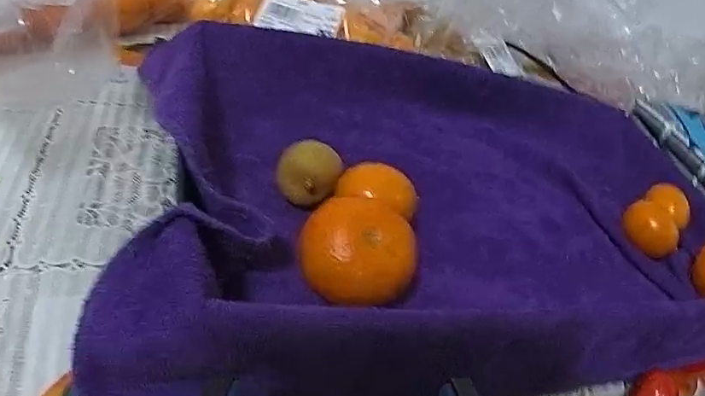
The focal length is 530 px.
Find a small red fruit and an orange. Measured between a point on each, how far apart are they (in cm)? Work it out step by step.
Small red fruit: at (655, 394), depth: about 17.7 cm
Orange: at (357, 252), depth: about 16.8 cm
Gap across the image: about 13.3 cm
Depth gap = 17.7 - 16.8 = 0.9 cm
Total distance = sqrt(gap across the image^2 + depth gap^2) = sqrt(13.3^2 + 0.9^2) = 13.3 cm
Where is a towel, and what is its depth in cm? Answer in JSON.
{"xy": [532, 294], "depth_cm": 22.1}
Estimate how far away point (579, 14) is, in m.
0.440
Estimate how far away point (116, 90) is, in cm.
25.9
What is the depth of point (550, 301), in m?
0.221
